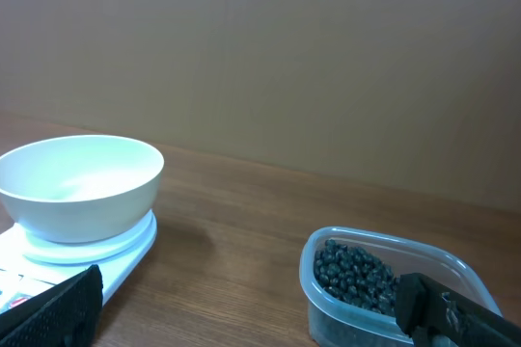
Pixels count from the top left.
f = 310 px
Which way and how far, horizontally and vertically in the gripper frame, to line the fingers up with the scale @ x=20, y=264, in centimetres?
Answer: Left by 22.7 cm / down by 13.4 cm.
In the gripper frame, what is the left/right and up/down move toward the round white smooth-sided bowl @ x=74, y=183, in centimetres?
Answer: Left by 23.1 cm / down by 10.6 cm.
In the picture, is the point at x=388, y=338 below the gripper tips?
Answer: Yes.
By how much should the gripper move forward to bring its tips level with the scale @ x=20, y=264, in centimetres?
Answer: 16.2 cm.
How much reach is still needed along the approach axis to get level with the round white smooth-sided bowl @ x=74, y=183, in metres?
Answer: 0.282 m.
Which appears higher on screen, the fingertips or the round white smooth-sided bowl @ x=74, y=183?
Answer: The round white smooth-sided bowl @ x=74, y=183.
